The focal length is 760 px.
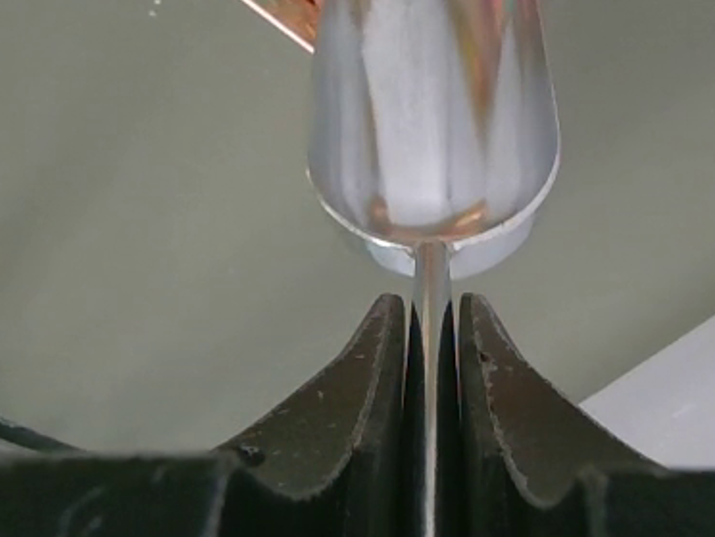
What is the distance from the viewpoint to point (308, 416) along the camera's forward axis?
88mm

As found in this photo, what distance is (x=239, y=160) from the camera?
13.01 inches

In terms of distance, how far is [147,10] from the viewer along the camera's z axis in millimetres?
282

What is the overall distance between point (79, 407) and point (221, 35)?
23.3 centimetres

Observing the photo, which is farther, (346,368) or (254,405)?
(254,405)

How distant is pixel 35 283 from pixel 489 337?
0.996ft

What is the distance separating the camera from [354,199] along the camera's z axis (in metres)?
0.156

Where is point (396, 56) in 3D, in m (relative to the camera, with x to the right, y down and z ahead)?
(0.008, -0.043, 0.152)

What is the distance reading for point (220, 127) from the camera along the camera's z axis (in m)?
0.319

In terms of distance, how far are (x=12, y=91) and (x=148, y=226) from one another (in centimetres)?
8.0

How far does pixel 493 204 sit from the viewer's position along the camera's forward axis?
0.151 m

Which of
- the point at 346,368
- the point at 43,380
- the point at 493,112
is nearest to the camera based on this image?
the point at 346,368

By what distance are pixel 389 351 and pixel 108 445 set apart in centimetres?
38.2

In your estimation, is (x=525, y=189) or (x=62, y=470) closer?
(x=62, y=470)

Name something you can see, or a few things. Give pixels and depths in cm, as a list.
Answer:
- metal scoop (431, 110): 15.0 cm

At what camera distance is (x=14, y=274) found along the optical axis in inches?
14.28

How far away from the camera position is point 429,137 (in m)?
0.151

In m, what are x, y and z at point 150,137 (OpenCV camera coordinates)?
(-0.084, -0.054, 0.320)
